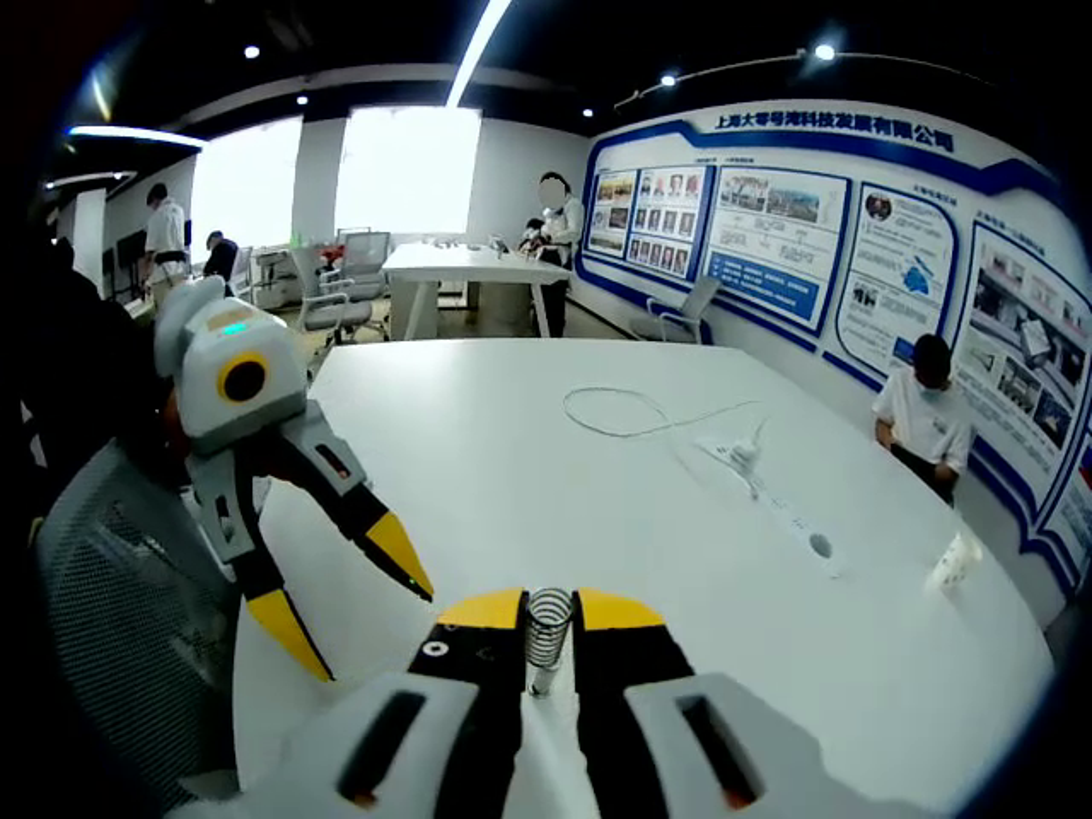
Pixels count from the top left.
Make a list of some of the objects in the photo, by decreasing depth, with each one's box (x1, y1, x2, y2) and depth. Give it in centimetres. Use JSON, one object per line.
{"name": "blue white poster", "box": [585, 171, 636, 258], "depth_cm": 368.1}
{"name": "blue white poster", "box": [626, 166, 706, 278], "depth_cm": 277.4}
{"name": "gray office chair", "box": [321, 230, 389, 302], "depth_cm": 272.1}
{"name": "gray office chair", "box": [631, 276, 720, 345], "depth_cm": 258.6}
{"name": "gray office chair", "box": [290, 247, 372, 346], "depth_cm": 205.2}
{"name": "white table", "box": [382, 244, 570, 340], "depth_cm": 191.3}
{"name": "blue white poster", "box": [705, 166, 850, 333], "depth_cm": 185.9}
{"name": "white power strip", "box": [694, 439, 843, 578], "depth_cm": 43.5}

